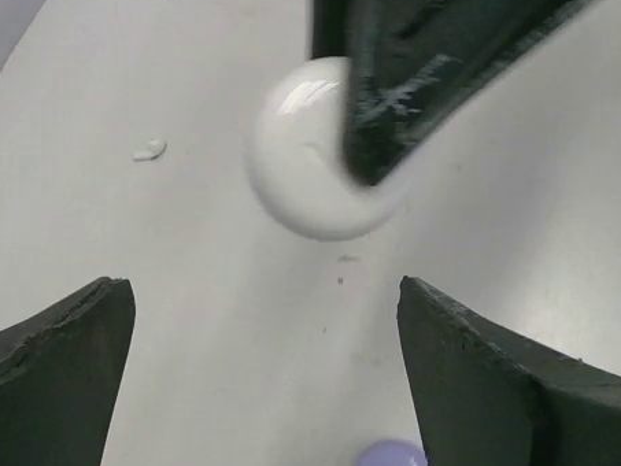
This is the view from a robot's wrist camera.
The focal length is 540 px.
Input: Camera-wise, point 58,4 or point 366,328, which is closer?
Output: point 366,328
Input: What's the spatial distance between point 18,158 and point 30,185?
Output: 0.042 m
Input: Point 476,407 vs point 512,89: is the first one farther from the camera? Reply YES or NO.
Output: NO
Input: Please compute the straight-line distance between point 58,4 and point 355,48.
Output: 0.592 m
